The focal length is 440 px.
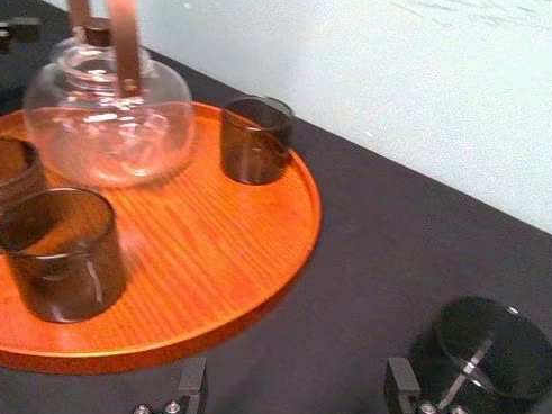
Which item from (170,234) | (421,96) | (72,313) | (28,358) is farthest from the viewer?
(421,96)

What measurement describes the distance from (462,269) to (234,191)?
0.676 ft

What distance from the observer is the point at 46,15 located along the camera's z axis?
0.74 meters

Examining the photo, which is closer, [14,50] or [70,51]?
[70,51]

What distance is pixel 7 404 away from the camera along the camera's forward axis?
0.23 meters

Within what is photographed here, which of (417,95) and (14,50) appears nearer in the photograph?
(417,95)

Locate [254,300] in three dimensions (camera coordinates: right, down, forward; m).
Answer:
(-0.014, 0.061, 0.282)

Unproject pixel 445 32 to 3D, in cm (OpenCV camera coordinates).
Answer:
(15.5, -15.9, 41.2)

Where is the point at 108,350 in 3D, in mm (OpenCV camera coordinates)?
(-94, 81, 245)

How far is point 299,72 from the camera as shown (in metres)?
0.53

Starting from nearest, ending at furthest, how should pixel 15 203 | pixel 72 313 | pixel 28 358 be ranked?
1. pixel 28 358
2. pixel 72 313
3. pixel 15 203

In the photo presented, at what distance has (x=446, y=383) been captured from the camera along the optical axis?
0.22 metres

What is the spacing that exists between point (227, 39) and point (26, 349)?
454mm

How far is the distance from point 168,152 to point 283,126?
0.10 meters

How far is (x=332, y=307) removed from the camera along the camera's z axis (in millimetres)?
311

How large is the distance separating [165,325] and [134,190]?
0.498 ft

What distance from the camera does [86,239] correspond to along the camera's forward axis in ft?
1.03

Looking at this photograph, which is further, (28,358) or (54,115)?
(54,115)

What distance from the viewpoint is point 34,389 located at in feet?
0.79

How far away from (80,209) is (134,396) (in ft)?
0.42

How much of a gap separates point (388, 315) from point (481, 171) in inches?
8.38

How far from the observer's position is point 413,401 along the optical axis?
15.6 centimetres

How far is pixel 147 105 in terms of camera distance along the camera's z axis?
1.184 ft
